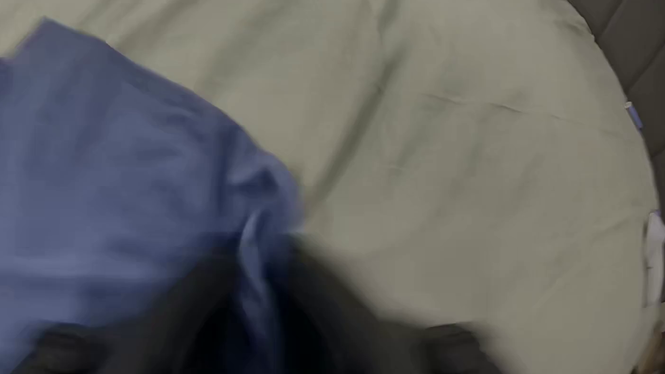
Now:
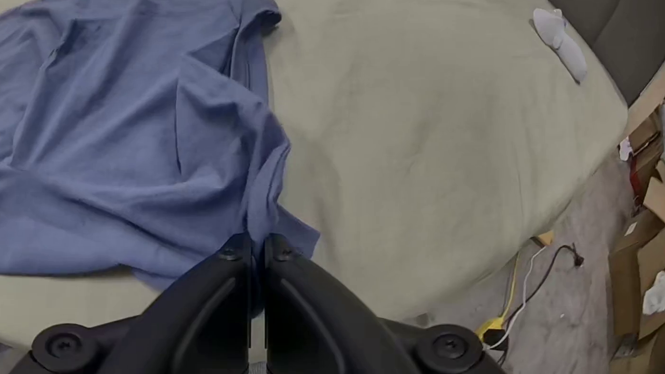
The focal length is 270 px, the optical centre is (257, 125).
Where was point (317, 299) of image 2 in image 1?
on the gripper
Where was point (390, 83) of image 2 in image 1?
out of view
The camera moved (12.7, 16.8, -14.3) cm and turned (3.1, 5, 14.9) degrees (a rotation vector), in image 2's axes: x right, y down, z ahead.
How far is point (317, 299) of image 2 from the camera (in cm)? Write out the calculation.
Match in image 1: it moves with the camera, so can't triangulate
Depth ≈ 6.4 cm
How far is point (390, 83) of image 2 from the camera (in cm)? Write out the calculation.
Match in image 1: out of view, so can't triangulate
Depth ≈ 19.2 cm
